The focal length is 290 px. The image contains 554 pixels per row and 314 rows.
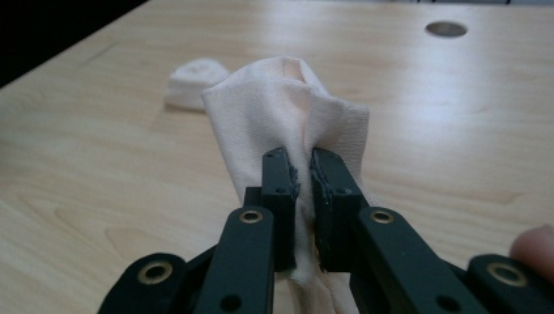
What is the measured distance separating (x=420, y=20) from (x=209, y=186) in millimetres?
372

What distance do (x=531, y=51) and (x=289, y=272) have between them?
0.40 meters

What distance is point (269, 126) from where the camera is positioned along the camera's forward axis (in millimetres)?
117

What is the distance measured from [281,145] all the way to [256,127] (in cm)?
1.7

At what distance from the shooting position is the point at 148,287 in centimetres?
5.3

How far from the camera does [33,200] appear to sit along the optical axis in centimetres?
24.8

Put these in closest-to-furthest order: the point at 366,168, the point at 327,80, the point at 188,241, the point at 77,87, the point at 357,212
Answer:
the point at 357,212 → the point at 188,241 → the point at 366,168 → the point at 327,80 → the point at 77,87

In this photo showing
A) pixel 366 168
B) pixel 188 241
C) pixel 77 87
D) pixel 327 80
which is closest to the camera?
pixel 188 241

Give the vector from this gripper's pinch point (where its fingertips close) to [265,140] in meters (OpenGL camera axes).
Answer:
(-0.013, 0.013, -0.005)

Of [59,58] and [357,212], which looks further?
[59,58]

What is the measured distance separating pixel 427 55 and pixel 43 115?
46.4 centimetres

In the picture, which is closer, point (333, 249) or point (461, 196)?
point (333, 249)

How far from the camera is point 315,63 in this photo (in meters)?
0.35

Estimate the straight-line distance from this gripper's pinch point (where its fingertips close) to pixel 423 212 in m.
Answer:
0.13

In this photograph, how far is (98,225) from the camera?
22.3cm

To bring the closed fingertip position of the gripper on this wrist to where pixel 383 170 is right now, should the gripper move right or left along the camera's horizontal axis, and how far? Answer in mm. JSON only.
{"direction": "right", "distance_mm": 77}

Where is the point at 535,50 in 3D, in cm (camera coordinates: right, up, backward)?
(29.0, 11.9, -31.7)

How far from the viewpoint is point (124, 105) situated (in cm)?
33.3

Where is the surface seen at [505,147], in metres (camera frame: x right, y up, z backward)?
(0.187, 0.008, -0.231)

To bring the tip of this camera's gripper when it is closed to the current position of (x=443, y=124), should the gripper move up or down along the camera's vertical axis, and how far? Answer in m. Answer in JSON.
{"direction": "up", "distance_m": 0.035}

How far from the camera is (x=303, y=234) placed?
91 millimetres

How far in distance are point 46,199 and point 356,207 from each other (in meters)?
0.28

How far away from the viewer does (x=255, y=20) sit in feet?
1.50

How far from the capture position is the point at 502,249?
17.8 cm

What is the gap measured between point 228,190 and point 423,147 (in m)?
0.17

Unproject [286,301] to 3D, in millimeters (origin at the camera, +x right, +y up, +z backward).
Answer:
(6, -87, -170)

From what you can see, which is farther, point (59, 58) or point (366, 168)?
point (59, 58)
